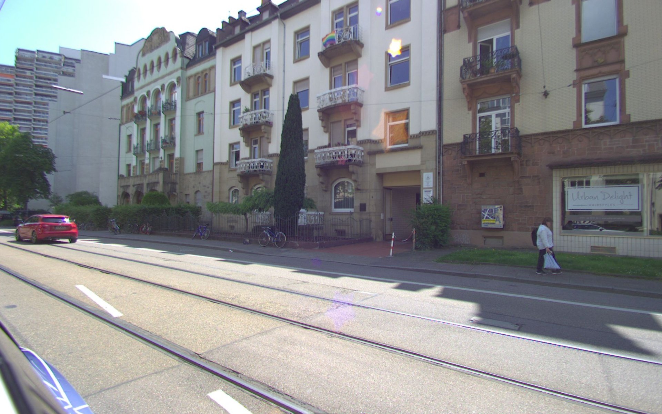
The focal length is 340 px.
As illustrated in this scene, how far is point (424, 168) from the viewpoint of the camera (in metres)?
18.0

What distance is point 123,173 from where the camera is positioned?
41.4m

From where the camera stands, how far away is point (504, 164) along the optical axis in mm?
15931

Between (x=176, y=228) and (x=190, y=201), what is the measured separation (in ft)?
18.6

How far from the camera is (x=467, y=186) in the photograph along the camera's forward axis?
666 inches

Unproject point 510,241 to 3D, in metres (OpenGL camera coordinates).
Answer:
(8.37, -1.57, -15.62)

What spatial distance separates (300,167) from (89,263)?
950cm

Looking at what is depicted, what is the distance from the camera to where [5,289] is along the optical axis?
689 cm

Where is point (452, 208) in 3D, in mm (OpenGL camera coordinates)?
(6364, -134, -17275)

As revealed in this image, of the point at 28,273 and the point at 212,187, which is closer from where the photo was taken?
the point at 28,273

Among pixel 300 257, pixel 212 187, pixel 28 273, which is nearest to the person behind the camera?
pixel 28 273

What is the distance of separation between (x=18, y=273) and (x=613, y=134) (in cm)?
2025

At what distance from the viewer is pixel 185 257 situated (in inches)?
511

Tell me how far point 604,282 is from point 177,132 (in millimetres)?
33365

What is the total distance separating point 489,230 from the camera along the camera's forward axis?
640 inches

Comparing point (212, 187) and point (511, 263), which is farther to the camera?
point (212, 187)

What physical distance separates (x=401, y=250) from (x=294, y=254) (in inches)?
187

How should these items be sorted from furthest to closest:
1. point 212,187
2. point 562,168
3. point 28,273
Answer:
1. point 212,187
2. point 562,168
3. point 28,273

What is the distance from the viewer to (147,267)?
33.6 ft

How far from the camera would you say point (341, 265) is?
12.0m

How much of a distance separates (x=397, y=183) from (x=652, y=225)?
428 inches

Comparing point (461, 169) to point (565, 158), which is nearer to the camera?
point (565, 158)

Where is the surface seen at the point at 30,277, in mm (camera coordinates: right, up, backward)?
(-7132, -1675, -8313)
